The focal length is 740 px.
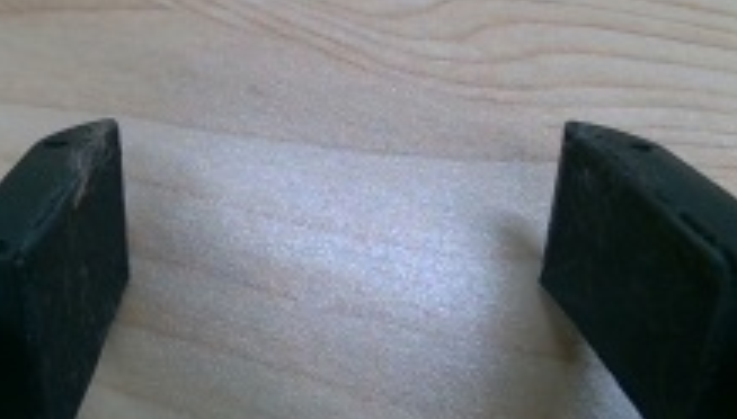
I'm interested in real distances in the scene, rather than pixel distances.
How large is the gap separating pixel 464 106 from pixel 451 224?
2.1 cm

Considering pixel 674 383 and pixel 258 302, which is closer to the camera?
pixel 674 383

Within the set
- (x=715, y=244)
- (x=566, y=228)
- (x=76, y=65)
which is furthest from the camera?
(x=76, y=65)

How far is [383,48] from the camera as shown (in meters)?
0.124

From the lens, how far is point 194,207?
0.108 meters

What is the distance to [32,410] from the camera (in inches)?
2.53

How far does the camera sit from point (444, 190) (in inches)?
4.51

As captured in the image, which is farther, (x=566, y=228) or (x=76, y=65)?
(x=76, y=65)

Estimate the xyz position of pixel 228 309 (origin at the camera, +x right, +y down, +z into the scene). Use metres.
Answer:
(-0.020, 0.014, 0.103)

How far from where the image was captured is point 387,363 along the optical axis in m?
0.103

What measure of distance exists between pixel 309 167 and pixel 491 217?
0.093ft

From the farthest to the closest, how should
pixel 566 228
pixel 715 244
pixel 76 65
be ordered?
1. pixel 76 65
2. pixel 566 228
3. pixel 715 244

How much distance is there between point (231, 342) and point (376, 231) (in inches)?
1.05

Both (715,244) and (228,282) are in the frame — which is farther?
(228,282)

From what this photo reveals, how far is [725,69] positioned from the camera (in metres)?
0.131

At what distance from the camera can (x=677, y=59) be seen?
0.131 metres

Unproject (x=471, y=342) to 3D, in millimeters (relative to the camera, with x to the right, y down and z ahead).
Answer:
(14, 18, 105)

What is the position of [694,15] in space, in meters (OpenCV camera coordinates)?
(0.057, -0.035, 0.135)

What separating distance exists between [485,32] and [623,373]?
0.066 m

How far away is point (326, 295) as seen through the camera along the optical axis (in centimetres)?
10.5

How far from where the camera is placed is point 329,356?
0.102 meters

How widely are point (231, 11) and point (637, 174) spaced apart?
74 mm
